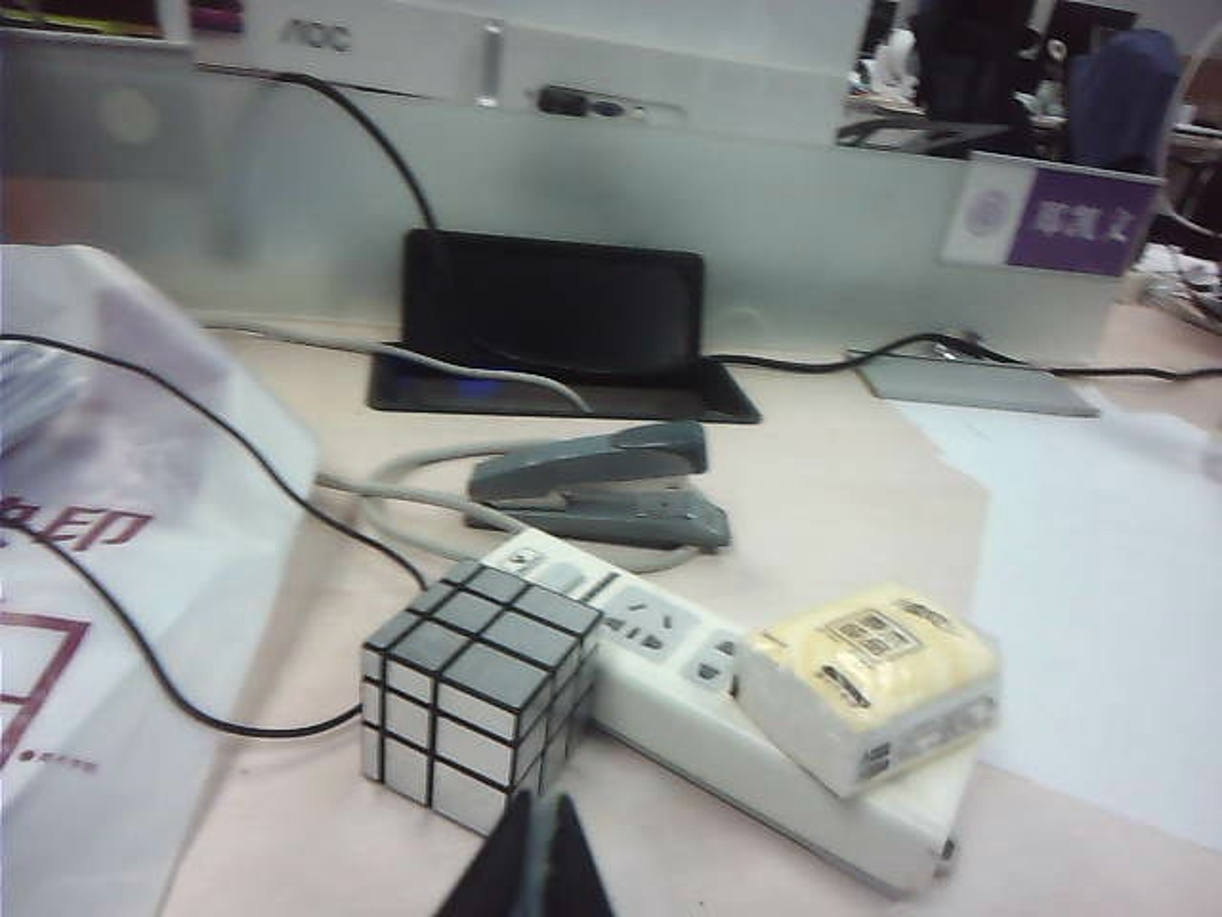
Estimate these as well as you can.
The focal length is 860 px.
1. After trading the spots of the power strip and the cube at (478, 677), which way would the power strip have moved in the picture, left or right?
Left
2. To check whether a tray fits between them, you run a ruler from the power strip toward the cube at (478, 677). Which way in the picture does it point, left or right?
Left
